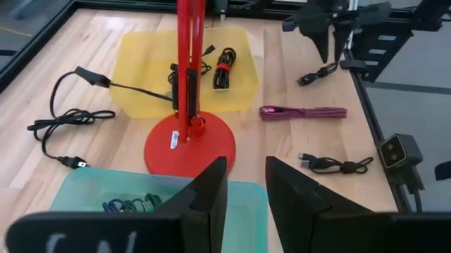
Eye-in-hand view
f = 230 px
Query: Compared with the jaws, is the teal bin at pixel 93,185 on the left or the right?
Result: Left.
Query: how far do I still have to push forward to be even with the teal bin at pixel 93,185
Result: 17.8 cm.
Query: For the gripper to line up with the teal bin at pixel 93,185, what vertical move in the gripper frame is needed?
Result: Down by 13.2 cm.
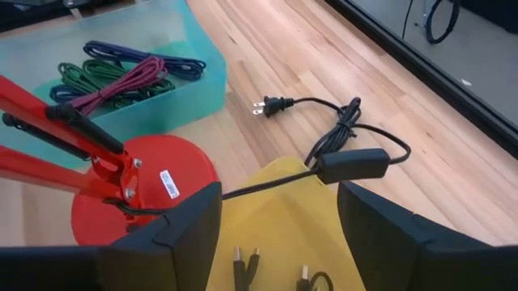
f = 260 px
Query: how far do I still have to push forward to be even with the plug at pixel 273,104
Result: 23.2 cm.
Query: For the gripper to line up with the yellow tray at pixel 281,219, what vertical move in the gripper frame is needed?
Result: Down by 10.8 cm.
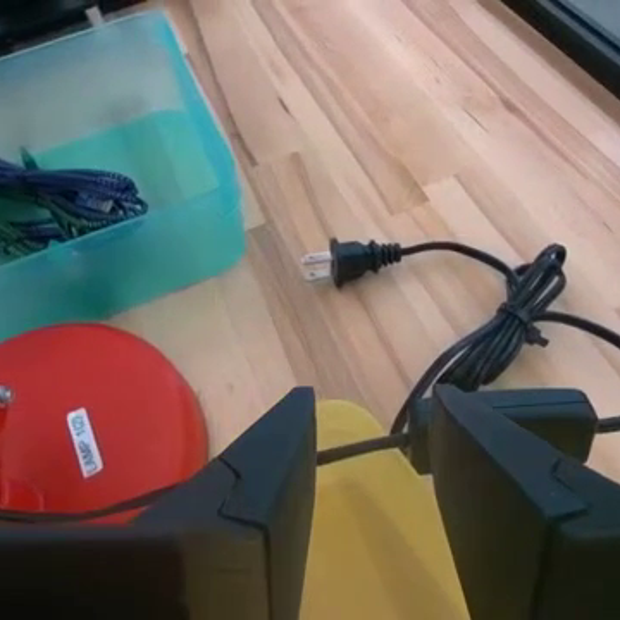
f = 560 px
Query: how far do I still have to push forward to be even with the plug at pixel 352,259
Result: 19.3 cm.
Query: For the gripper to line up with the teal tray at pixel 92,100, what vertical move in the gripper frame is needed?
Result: Up by 5.9 cm.
